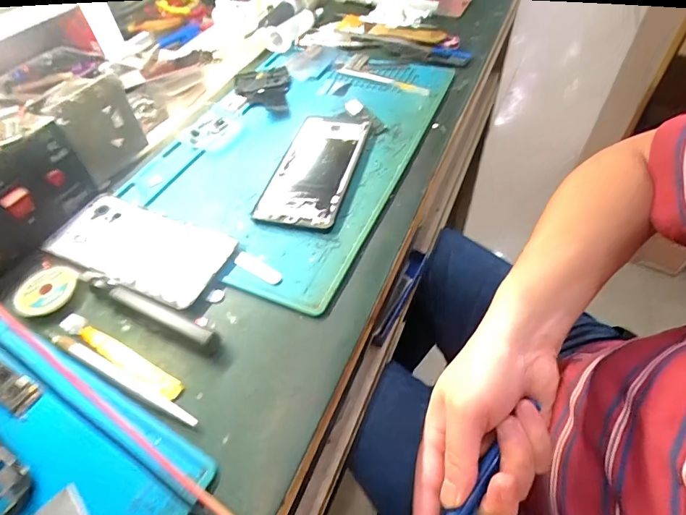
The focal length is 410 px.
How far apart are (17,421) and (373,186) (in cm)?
31.4

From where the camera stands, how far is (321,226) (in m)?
0.350

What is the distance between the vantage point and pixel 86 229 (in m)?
0.366

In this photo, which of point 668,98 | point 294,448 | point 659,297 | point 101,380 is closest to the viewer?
point 294,448

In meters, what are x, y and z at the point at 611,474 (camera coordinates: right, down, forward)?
(0.181, 0.146, 0.277)

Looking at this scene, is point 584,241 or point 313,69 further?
point 313,69

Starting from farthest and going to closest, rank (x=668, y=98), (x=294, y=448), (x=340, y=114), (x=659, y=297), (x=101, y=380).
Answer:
(x=659, y=297)
(x=668, y=98)
(x=340, y=114)
(x=101, y=380)
(x=294, y=448)

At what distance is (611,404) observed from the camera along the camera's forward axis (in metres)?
0.310

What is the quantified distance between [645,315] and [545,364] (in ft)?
3.252

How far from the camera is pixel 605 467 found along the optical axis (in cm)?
28.2

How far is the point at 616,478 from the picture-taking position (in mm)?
274

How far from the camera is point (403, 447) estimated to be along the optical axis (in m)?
0.448

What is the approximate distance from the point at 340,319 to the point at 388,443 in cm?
21.4

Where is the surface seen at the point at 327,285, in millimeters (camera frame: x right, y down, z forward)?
(-12, 21, 313)

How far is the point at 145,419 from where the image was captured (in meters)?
0.259

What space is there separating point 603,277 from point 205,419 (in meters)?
0.308

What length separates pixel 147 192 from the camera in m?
0.398

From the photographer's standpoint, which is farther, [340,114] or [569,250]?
[340,114]

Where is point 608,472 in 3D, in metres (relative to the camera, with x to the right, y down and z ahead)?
(0.180, 0.146, 0.279)

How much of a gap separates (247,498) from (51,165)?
0.313 metres

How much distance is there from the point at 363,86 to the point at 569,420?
0.409m

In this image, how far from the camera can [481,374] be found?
0.846ft

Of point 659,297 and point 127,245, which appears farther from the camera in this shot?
point 659,297
